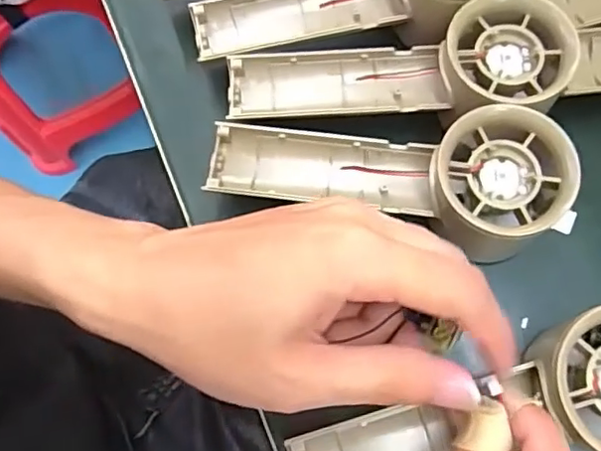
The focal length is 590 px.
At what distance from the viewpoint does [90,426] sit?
1.271 feet

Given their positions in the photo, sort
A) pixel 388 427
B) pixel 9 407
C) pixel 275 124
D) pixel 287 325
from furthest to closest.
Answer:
pixel 9 407 → pixel 275 124 → pixel 388 427 → pixel 287 325

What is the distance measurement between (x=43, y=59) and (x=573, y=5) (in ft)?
4.323

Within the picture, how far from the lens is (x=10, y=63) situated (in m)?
1.365

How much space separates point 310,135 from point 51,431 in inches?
9.52

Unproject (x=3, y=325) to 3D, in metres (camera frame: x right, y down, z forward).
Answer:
(-0.178, 0.060, 0.370)

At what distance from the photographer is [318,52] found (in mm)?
282

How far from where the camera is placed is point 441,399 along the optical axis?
192mm

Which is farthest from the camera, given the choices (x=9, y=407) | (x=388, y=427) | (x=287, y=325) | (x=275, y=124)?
(x=9, y=407)

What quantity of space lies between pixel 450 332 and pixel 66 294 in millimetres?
134

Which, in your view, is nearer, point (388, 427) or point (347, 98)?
point (388, 427)

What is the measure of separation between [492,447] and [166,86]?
0.797ft

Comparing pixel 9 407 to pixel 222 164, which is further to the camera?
pixel 9 407

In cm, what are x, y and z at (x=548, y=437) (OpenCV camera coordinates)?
(8.1, 6.9, 18.8)

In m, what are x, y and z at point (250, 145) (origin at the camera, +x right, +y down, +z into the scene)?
(-0.023, -0.038, 0.278)

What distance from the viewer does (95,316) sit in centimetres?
20.5

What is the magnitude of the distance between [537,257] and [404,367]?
12.0 centimetres

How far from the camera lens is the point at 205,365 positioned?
0.194 metres

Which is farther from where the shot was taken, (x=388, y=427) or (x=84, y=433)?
(x=84, y=433)

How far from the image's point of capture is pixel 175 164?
0.322 metres

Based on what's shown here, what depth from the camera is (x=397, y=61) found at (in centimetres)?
28.0

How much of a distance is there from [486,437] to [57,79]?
140.8 centimetres

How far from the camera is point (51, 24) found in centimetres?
130.8
